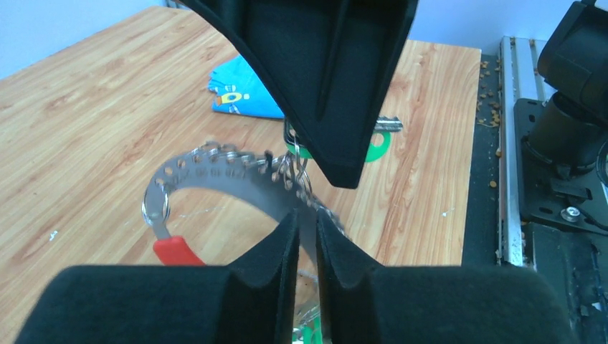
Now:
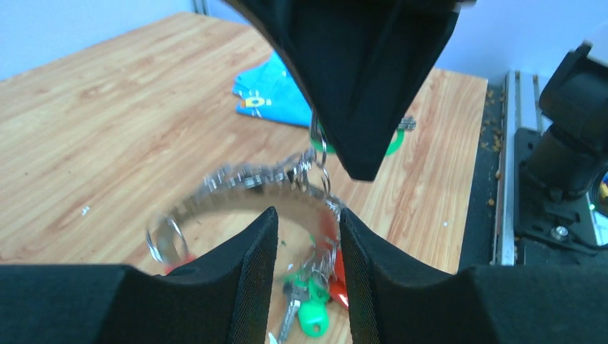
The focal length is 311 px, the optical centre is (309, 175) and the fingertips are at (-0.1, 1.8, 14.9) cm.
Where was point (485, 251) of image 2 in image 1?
[491, 240]
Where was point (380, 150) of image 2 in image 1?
[359, 154]
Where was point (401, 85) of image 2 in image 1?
[372, 77]
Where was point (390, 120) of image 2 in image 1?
[365, 120]
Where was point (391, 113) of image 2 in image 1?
[366, 112]
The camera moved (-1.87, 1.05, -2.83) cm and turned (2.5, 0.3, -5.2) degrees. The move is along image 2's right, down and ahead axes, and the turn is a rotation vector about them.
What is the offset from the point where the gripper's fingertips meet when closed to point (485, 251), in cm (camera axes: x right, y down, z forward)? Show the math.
Match in image 1: (491, 240)
Lens distortion: small
With the camera's turn undone = (491, 240) rotated by (-2.5, -0.3, 5.2) degrees = (484, 270)
Shift in y = 270 - 251 = 19 px
Pixels from centre = 270 - 175 = 95 px
Depth = (focal length * move down - pixels from centre * move ahead) / shift = (311 * 1.05 - 95 * (-2.83)) / 19 = (326.55 - (-268.85)) / 19 = 595.4 / 19 = 31.3 cm
Right of the camera ≈ 17.9 cm
Down from the camera ≈ 7.9 cm
Offset = (right, down, depth) - fingertips = (17.9, 7.9, 31.3) - (-0.1, 1.8, 14.9) = (18.0, 6.1, 16.4) cm
Between the fingers? no
